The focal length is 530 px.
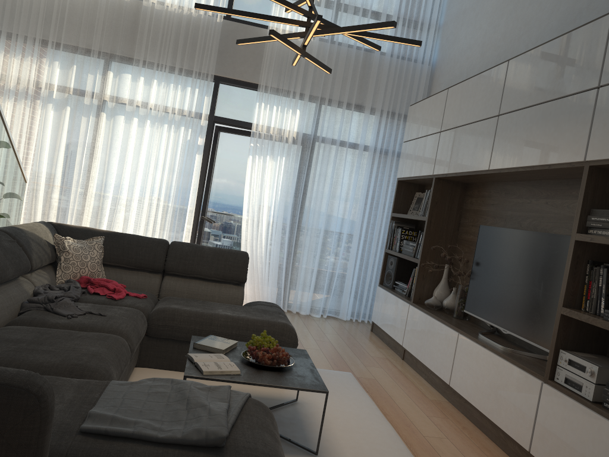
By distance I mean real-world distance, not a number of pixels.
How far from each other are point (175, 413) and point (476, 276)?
289 centimetres

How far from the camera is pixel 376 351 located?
16.1 feet

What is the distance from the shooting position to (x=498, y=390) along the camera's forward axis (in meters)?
3.19

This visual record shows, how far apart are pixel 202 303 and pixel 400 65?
12.6 feet

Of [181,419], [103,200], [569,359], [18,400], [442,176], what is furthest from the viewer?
[103,200]

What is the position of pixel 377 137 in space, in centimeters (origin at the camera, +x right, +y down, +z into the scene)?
(84, -104, 602)

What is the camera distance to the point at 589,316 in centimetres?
256

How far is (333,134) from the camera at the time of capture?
5.97 metres

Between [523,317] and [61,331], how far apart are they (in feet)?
8.92

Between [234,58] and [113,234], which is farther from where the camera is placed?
[234,58]

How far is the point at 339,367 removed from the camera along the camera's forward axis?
4207mm

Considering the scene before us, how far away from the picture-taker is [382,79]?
593cm

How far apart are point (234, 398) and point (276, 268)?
3.79 metres

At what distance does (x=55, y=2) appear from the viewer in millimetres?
5340

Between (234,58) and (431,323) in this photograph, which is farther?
(234,58)

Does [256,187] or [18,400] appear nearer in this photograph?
[18,400]

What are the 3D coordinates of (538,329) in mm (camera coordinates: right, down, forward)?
(1428, 619, 3218)

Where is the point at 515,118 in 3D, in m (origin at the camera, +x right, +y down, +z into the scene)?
(1.40, -0.73, 3.50)

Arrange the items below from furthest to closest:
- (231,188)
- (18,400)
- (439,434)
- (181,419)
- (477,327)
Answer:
(231,188), (477,327), (439,434), (181,419), (18,400)

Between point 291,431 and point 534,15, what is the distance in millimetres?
3578

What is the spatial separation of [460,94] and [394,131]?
160cm

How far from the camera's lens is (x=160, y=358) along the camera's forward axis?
3.42 metres

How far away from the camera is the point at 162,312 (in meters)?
3.41
